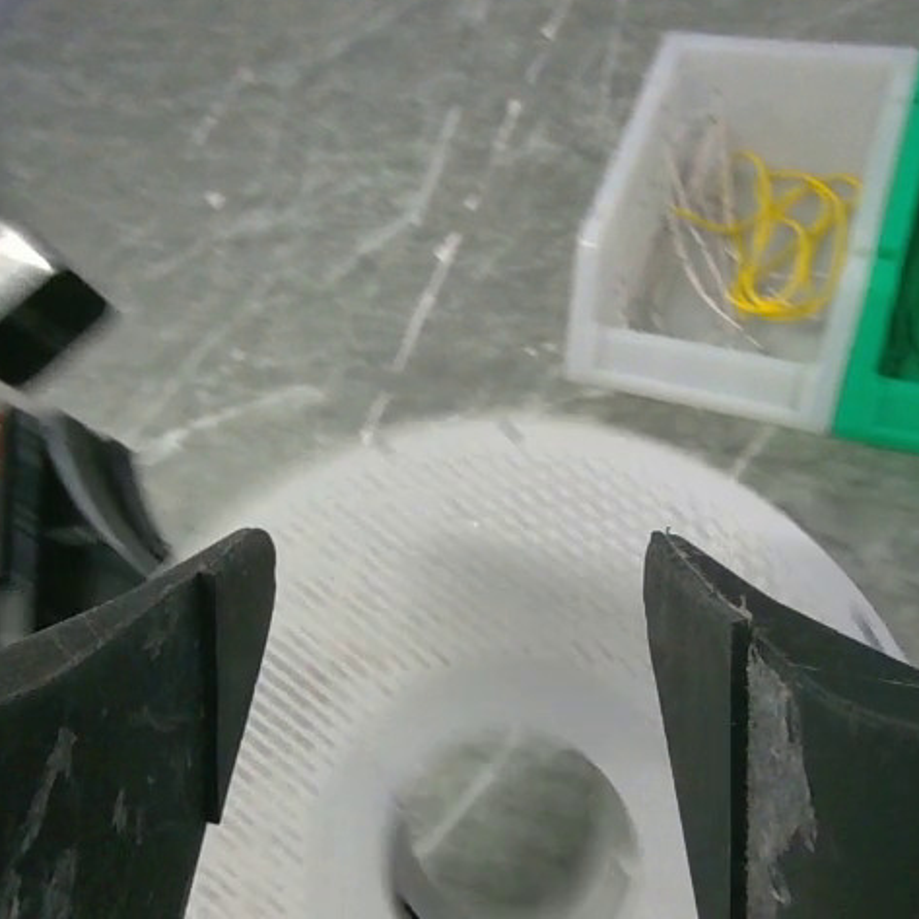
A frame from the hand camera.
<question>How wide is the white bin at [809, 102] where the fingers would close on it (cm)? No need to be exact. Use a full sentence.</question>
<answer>The width across the white bin at [809, 102] works out to 12 cm.</answer>
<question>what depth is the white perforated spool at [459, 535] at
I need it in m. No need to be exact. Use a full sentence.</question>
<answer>The white perforated spool at [459, 535] has a depth from the camera of 0.19 m.</answer>
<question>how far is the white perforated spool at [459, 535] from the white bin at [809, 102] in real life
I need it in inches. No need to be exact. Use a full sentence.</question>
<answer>The actual distance between the white bin at [809, 102] and the white perforated spool at [459, 535] is close to 14 in.</answer>
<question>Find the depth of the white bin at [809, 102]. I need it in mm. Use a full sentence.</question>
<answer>The white bin at [809, 102] sits 419 mm from the camera.</answer>
